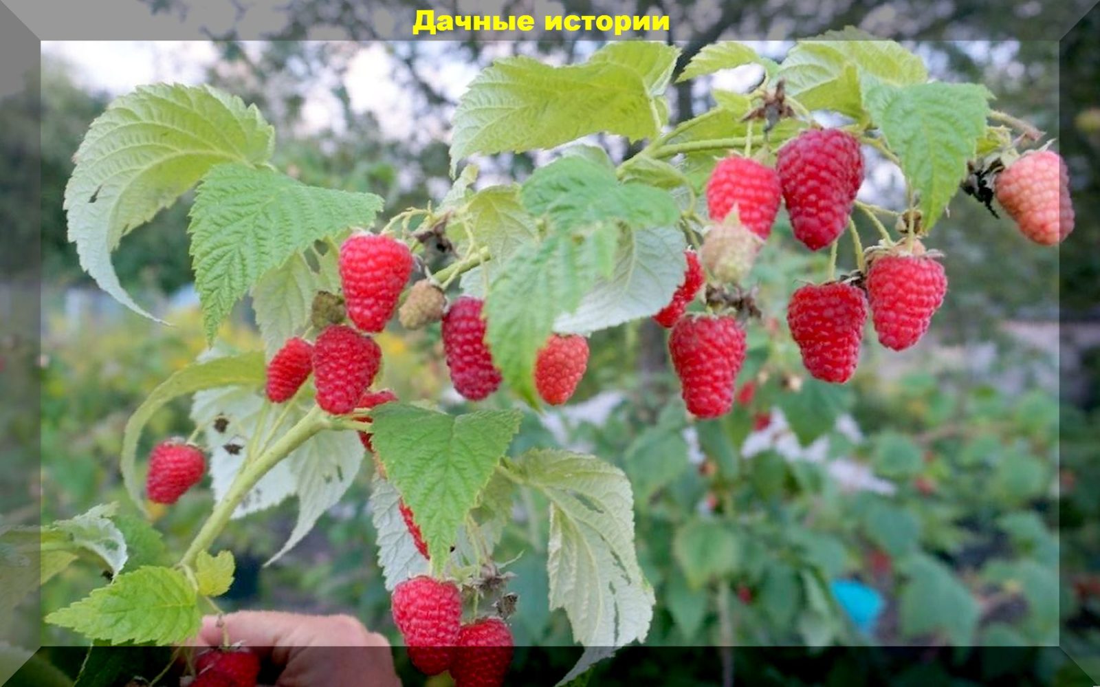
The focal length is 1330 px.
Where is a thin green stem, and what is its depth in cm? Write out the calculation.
Location: (251, 480)
Endpoints: (179, 564), (319, 408)
Size in pixels = √((319 − 179)² + (564 − 408)²) = 210 px
True size ≈ 4.9 cm
Depth = focal length × true size ÷ size in pixels = 1330 × 4.9 ÷ 210 = 31.0 cm
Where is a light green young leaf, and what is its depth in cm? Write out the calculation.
Location: (151, 165)
Endpoints: (69, 240), (228, 95)
Size in pixels = √((228 − 69)² + (240 − 95)²) = 215 px
True size ≈ 5.0 cm
Depth = focal length × true size ÷ size in pixels = 1330 × 5.0 ÷ 215 = 30.9 cm
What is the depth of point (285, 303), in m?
0.322
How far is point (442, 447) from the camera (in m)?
0.279
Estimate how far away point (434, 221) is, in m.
0.282
